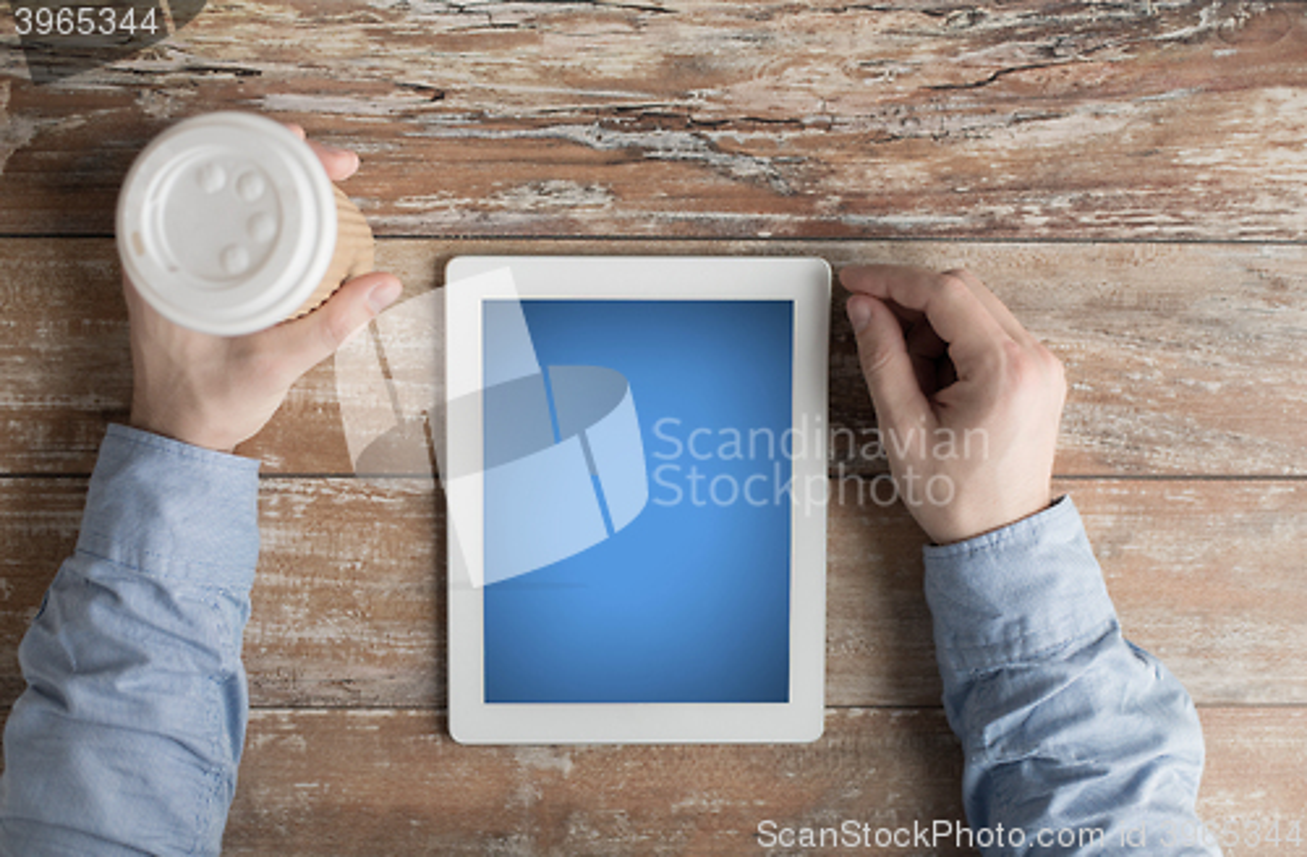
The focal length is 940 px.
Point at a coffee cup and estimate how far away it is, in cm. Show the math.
Location: (236, 226)
Edge pixels: (118, 197), (372, 257)
Apparent span = sqrt((372 - 118)**2 + (257 - 197)**2) = 261 px
Actual span ~ 9.9 cm
Distance = focal length * actual span / apparent span = 940 * 9.9 / 261 = 35.7 cm
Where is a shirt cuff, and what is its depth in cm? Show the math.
Location: (1018, 594)
Edge pixels: (934, 623), (1096, 563)
Apparent span = sqrt((1096 - 934)**2 + (623 - 563)**2) = 173 px
Actual span ~ 8.4 cm
Distance = focal length * actual span / apparent span = 940 * 8.4 / 173 = 45.6 cm
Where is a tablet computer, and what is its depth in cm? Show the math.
Location: (636, 497)
Edge pixels: (631, 257), (636, 738)
Apparent span = sqrt((636 - 631)**2 + (738 - 257)**2) = 481 px
Actual span ~ 25.0 cm
Distance = focal length * actual span / apparent span = 940 * 25.0 / 481 = 48.9 cm
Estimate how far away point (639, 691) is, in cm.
49.2
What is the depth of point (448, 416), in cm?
48.4
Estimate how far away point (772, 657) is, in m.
0.49
